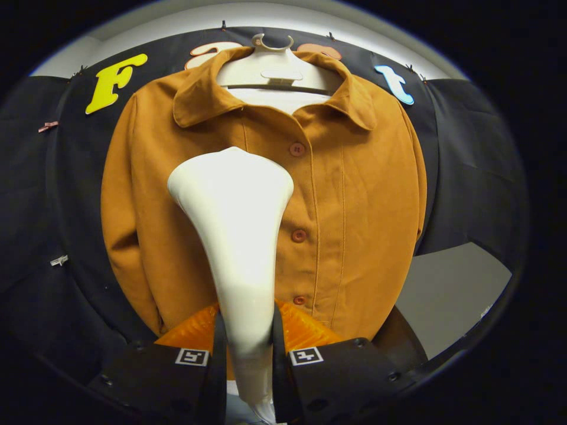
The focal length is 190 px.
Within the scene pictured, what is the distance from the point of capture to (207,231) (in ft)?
0.365

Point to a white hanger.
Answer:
(274, 65)

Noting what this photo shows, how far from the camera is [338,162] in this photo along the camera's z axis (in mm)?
194

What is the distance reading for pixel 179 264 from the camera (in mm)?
177

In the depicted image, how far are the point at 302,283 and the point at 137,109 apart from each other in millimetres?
303

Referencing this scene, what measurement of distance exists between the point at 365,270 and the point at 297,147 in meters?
0.187

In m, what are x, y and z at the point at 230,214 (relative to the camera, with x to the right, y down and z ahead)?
(-0.031, 0.001, 0.112)

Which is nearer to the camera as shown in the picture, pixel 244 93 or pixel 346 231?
pixel 244 93

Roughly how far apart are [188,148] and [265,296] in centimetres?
15.9

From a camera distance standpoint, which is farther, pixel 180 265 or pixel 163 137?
pixel 180 265

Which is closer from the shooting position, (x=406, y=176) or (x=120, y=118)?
(x=120, y=118)

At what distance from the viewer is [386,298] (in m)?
0.232

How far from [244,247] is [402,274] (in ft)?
0.795

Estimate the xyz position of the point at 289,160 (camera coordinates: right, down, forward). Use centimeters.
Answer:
(0.7, -5.7, 17.9)

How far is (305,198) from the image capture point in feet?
0.640

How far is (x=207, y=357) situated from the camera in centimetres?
5.4

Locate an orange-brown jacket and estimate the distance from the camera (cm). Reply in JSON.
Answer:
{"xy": [358, 200], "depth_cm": 20.7}

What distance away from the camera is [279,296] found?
217 millimetres

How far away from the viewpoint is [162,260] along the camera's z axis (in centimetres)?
16.9

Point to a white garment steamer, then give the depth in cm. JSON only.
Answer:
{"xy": [234, 213], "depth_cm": 11.3}

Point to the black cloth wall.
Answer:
[20,195]
